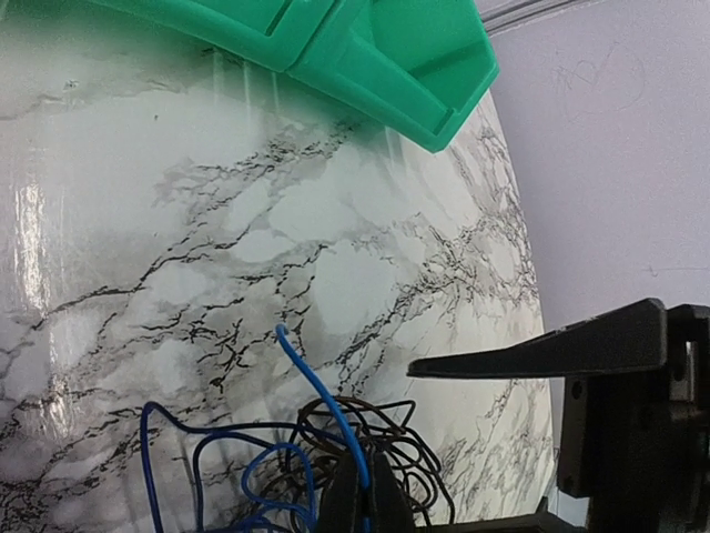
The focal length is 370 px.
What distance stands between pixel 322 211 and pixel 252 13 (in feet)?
0.30

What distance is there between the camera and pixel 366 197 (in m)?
0.20

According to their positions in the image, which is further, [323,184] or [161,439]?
[323,184]

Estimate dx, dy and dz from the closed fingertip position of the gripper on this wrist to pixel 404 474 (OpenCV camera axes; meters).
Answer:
(0.021, 0.053, 0.085)

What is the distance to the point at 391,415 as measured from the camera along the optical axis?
7.29 inches

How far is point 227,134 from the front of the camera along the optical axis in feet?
0.44

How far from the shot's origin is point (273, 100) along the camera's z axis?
0.16 metres

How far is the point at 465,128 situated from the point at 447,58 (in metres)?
0.16

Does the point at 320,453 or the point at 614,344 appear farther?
the point at 320,453

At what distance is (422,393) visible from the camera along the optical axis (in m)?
0.21

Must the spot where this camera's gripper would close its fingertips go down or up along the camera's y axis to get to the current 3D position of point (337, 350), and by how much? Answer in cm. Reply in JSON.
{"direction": "up", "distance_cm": 1.9}

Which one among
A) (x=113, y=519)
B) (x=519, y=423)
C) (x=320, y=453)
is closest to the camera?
(x=113, y=519)

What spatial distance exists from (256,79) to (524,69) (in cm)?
52.5

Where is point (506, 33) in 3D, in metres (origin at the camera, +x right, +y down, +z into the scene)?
(0.241, -0.401, 0.507)

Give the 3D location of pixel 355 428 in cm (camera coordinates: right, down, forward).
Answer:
(-0.3, 7.0, 16.0)

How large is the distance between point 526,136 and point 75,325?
0.59 meters

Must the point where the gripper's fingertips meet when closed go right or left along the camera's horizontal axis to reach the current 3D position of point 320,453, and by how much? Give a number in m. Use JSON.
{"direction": "left", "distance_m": 0.018}

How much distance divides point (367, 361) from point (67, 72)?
175 millimetres

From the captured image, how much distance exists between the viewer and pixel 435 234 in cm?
25.5

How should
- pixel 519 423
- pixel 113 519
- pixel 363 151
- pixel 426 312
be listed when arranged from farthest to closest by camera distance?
pixel 519 423 → pixel 426 312 → pixel 363 151 → pixel 113 519

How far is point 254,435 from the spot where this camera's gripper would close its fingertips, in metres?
0.05

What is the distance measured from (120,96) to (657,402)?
199mm

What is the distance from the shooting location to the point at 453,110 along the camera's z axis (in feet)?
0.65

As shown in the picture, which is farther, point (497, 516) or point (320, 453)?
point (497, 516)

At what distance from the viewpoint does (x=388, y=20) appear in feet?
0.76

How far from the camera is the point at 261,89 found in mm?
151

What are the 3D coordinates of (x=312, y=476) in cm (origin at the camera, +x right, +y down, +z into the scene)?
(-2.0, 8.1, 13.4)
